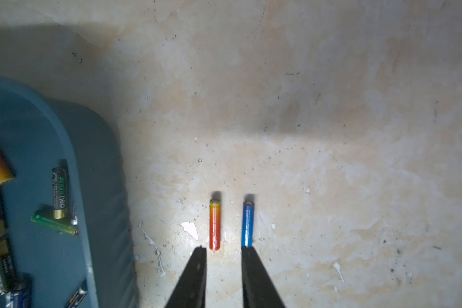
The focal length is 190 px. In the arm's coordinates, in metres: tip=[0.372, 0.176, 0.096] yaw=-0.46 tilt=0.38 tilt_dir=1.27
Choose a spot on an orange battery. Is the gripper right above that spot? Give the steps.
Orange battery: pixel (214, 202)
Going straight down, the gripper lands at: (220, 202)
Offset right in the image ≈ -0.005 m
Offset up in the image ≈ 0.000 m
Image right, in the arm's axes = (cos(yaw), sin(yaw)) = (cos(-0.46), sin(-0.46)) = (0.896, -0.444)
Image up, in the arm's axes = (-sin(yaw), cos(yaw)) = (0.444, 0.896)
Move = offset right × image right + offset up × image up = -0.005 × (0.896, -0.444) + 0.000 × (0.444, 0.896) = (-0.004, 0.002) m
Target = tip + move = (0.372, 0.176) + (-0.004, 0.002) = (0.368, 0.178) m
Length of the move = √((-0.004)² + 0.002²) = 0.004 m
Lined up (within 0.02 m)? 0.004 < 0.02, so yes
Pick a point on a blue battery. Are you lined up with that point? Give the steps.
Blue battery: pixel (248, 205)
Going straight down, the gripper lands at: (220, 202)
Offset right in the image ≈ 0.024 m
Offset up in the image ≈ -0.001 m
Image right, in the arm's axes = (cos(yaw), sin(yaw)) = (cos(-0.46), sin(-0.46)) = (0.896, -0.444)
Image up, in the arm's axes = (-sin(yaw), cos(yaw)) = (0.444, 0.896)
Move = offset right × image right + offset up × image up = 0.024 × (0.896, -0.444) + (-0.001) × (0.444, 0.896) = (0.021, -0.012) m
Target = tip + move = (0.372, 0.176) + (0.021, -0.012) = (0.393, 0.164) m
Length of the move = √(0.021² + (-0.012)²) = 0.024 m
Lined up (within 0.02 m)? 0.024 ≥ 0.02, so no
